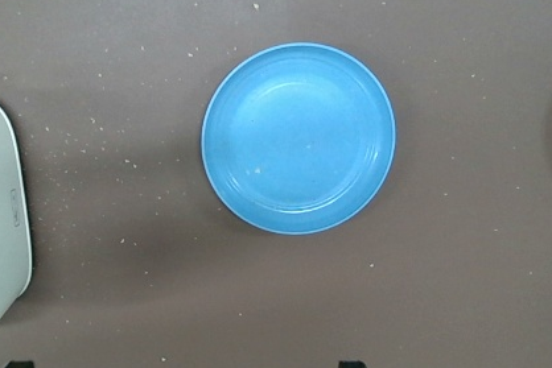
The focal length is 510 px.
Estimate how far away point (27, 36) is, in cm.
50.8
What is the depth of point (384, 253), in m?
0.582
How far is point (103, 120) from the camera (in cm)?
53.2
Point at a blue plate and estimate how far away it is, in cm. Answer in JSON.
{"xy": [300, 123], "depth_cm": 53.4}
